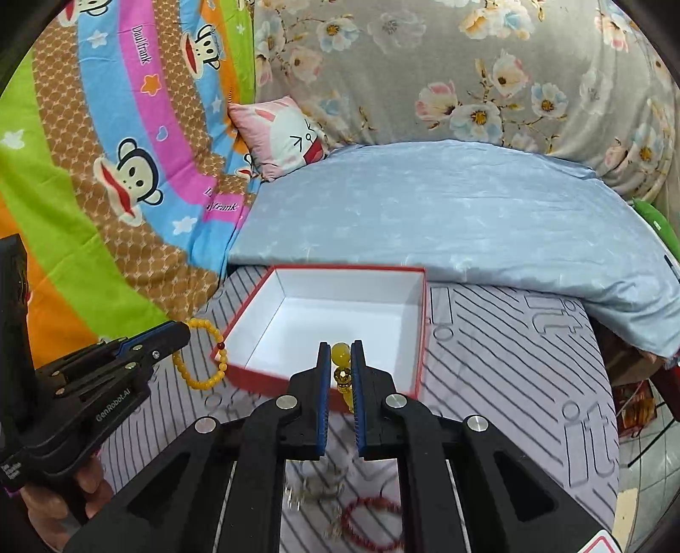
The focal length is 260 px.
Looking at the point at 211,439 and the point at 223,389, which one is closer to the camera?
the point at 211,439

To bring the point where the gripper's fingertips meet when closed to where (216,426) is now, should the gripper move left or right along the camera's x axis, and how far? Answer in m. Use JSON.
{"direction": "left", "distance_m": 0.036}

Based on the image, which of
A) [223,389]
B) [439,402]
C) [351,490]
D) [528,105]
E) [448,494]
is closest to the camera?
[448,494]

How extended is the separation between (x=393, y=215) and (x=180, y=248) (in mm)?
456

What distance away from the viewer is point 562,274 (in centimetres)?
31.5

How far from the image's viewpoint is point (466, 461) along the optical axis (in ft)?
0.174

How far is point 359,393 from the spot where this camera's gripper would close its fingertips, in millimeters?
49

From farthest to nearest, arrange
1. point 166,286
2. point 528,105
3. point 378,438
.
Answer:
point 528,105, point 166,286, point 378,438

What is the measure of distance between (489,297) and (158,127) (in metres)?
0.803

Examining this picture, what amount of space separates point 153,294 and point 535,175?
112.9cm

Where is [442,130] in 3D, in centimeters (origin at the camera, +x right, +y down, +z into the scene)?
(41.1, -63.1, 88.0)

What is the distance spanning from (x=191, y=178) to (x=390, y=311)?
0.625m

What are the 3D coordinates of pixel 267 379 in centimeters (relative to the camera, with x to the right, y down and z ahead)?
(-7.5, 9.5, 24.9)

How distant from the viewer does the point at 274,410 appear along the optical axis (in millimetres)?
69

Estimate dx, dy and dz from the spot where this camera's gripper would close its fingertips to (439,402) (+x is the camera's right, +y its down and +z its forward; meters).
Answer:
(0.104, 0.088, 0.122)

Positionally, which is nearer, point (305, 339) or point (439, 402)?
point (439, 402)

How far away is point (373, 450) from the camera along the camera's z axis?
0.199 feet

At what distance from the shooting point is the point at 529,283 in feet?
1.092

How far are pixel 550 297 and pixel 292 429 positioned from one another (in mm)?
433

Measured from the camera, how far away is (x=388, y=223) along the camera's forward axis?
0.499 m

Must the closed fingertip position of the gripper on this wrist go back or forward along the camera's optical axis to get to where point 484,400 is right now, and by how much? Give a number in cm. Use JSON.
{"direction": "forward", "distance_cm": 10.9}

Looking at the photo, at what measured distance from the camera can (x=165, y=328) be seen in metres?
0.151

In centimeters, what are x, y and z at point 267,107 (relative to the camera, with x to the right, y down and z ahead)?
(-28.2, -68.2, 81.0)

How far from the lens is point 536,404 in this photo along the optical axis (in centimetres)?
21.2

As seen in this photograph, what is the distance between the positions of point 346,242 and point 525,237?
343 millimetres

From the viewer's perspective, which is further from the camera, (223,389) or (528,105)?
(528,105)

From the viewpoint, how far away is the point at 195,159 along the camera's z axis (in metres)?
0.605
